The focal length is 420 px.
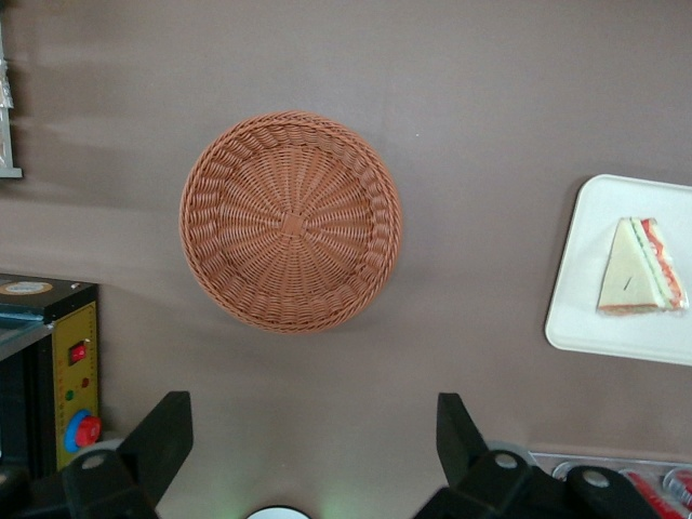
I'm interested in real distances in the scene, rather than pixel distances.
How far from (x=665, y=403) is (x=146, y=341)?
830mm

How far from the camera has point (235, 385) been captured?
65.8cm

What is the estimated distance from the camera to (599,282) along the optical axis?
0.629 m

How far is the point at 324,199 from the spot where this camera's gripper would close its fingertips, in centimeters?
44.5

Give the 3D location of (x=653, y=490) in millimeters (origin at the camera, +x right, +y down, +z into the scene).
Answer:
(492, 364, 676)

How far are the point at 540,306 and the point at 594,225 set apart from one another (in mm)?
141

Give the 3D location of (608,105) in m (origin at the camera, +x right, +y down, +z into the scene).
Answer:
(0.358, -0.221, 0.575)

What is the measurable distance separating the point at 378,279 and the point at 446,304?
132 mm

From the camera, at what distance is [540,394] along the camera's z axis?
0.668 metres

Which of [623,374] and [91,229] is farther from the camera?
[623,374]

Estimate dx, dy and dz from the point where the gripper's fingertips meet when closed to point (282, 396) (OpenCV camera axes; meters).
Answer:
(-0.093, 0.155, 0.499)

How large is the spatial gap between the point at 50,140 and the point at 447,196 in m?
0.559

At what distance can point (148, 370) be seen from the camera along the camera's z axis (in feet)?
2.135

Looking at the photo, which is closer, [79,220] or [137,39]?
[137,39]

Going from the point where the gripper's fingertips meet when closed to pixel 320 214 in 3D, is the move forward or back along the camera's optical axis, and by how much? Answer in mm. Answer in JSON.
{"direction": "forward", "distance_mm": 425}

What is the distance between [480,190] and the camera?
59.9 cm

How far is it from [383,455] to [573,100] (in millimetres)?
608

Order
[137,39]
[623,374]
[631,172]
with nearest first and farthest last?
[137,39] < [631,172] < [623,374]

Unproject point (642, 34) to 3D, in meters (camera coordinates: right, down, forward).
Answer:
(0.391, -0.307, 0.556)

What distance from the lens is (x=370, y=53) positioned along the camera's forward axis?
0.558 m

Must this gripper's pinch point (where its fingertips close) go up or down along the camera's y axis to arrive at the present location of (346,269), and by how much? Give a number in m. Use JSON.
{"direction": "up", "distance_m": 0.046}

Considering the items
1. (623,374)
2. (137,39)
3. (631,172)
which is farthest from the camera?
(623,374)

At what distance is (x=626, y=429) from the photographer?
26.91 inches

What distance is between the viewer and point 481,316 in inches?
25.15

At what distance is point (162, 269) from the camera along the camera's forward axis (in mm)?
617

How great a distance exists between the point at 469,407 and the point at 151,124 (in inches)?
24.99
